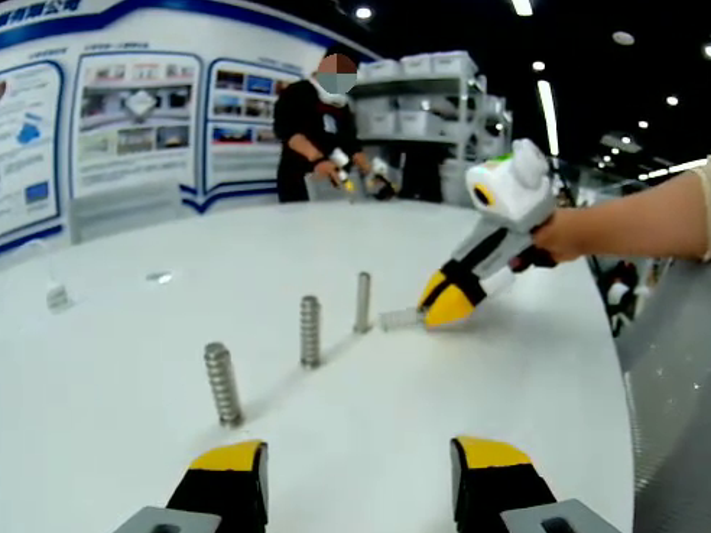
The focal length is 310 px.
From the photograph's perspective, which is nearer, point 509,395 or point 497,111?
point 509,395

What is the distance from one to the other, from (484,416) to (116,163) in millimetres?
2192

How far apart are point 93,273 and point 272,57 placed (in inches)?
99.18

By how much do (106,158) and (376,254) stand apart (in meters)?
1.925

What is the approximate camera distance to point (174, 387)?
7.44 inches

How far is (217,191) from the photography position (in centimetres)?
213.5

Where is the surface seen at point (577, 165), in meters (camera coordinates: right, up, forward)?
(3.666, 1.799, 3.943)

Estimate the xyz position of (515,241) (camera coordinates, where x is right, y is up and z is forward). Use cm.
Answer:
(15.0, 2.6, 26.1)

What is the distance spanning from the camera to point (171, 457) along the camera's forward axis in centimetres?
13.1

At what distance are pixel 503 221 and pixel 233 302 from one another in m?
0.305

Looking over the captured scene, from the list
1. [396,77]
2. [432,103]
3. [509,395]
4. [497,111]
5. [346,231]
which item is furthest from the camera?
[432,103]

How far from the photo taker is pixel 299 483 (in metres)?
0.130

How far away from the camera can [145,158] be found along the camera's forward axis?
1.601 m

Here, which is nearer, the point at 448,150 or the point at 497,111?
the point at 448,150

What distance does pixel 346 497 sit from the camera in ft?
0.405

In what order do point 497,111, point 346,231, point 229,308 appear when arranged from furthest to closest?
1. point 497,111
2. point 346,231
3. point 229,308

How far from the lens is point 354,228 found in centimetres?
78.9

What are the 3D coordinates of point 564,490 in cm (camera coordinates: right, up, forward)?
(12.5, -12.7, 11.2)

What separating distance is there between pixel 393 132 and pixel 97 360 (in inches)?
110.77

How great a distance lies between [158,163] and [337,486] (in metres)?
2.215

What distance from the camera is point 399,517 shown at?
4.39 inches

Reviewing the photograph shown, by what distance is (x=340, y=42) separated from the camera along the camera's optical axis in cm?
267.6

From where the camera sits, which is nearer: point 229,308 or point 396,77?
point 229,308
